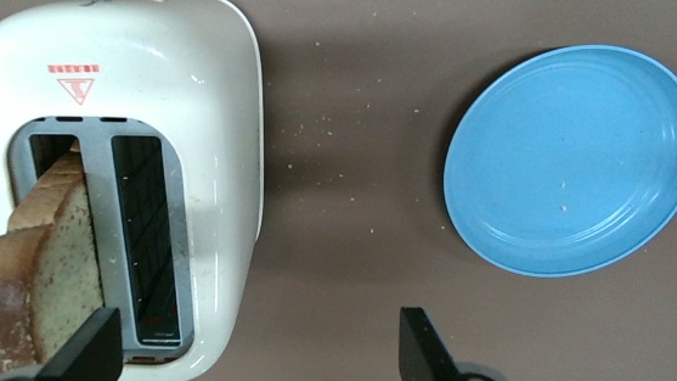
Input: Does hugging the right side of the frame give less or more clearance from the blue plate located at (562,163) than hugging the left side?
Output: less
Input: If someone accidentally deleted half the image and the toaster vanished, which half went, left or right?
Output: left
Input: Would the toaster survive a crop that discards everything to the left of the gripper?
Output: no
Input: Is the blue plate located at (562,163) more or less of a hazard to an arm working on the right side of the view than to one on the left?
Output: more
